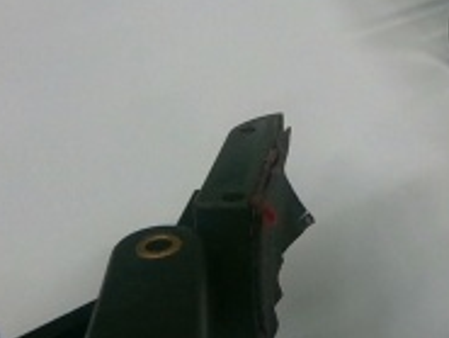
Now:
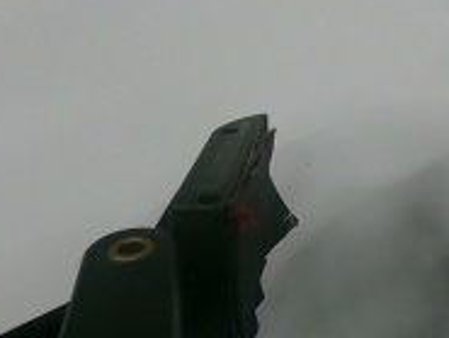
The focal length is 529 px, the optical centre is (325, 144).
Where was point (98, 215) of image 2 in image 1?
[83, 285]
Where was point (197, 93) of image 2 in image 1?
[179, 173]
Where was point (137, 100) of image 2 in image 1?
[122, 176]
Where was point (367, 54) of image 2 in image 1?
[332, 149]
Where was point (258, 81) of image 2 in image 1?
hidden
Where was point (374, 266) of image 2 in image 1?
out of view
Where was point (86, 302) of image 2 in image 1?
on the gripper
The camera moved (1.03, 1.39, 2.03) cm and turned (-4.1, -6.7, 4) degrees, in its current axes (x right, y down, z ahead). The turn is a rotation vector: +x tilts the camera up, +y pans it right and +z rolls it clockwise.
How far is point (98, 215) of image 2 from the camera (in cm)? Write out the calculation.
Match in image 1: (83, 285)
Lens distortion: small
Without the rotation = (83, 285) rotated by (4.1, 6.7, -4) degrees = (166, 253)
Shift in x = 166 − 98 = 68 px
Pixels from centre = 166 − 325 = -159 px
Depth = (focal length × move right − pixels from centre × move ahead) ÷ shift = (529 × 1.03 − (-159) × 2.03) ÷ 68 = (544.87 − (-322.77)) ÷ 68 = 867.64 ÷ 68 = 12.8 cm
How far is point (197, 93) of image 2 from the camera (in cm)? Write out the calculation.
Match in image 1: (179, 173)
Lens distortion: small
Without the rotation = (179, 173) rotated by (4.1, 6.7, -4) degrees = (245, 143)
Shift in y = 143 − 93 = 50 px
Pixels from centre = 143 − 144 = -1 px
Depth = (focal length × move down − pixels from centre × move ahead) ÷ shift = (529 × 1.39 − (-1) × 2.03) ÷ 50 = (735.31 − (-2.03)) ÷ 50 = 737.34 ÷ 50 = 14.7 cm
